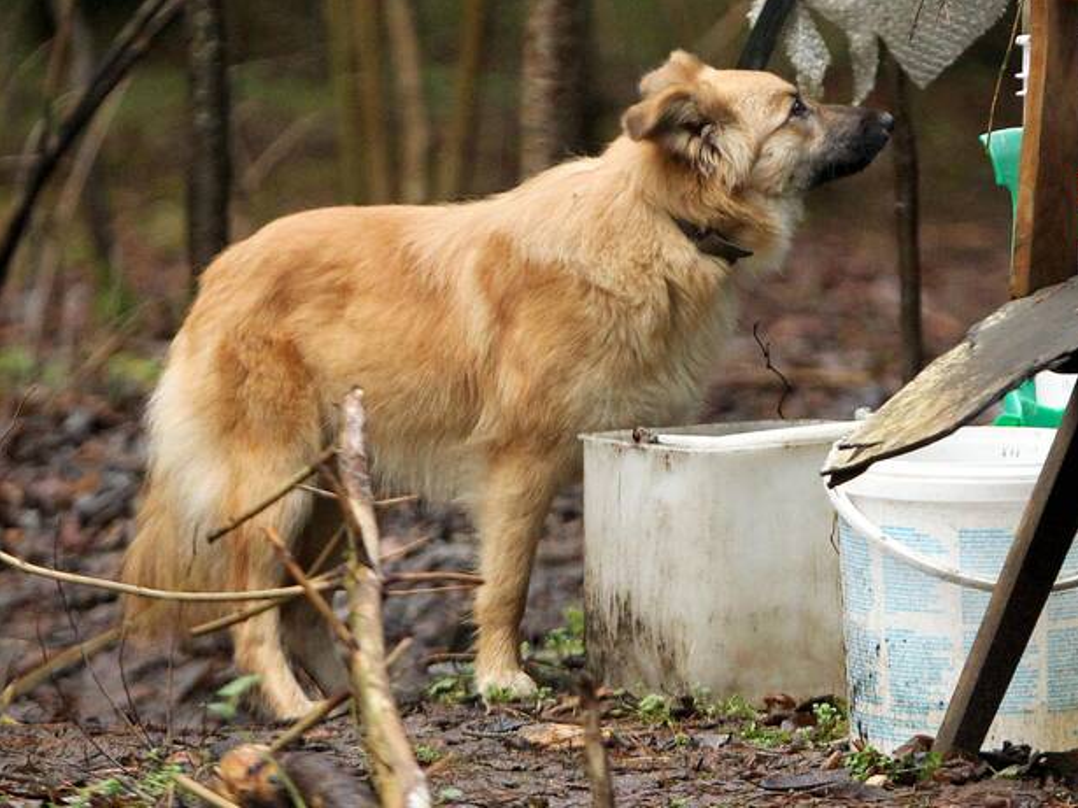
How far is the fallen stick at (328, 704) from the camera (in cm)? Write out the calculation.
Edges: (278, 755), (412, 639)
True span ≈ 22.7 cm
Span in pixels = sqrt((412 - 278)^2 + (755 - 639)^2) = 177 px
Focal length ≈ 4310 px
Depth = focal length * true span / span in pixels = 4310 * 22.7 / 177 = 552.8 cm
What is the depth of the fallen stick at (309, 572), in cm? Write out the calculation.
Edges: (344, 527), (344, 650)
True span ≈ 14.7 cm
Span in pixels = 650 - 527 = 123 px
Depth = focal length * true span / span in pixels = 4310 * 14.7 / 123 = 515.1 cm
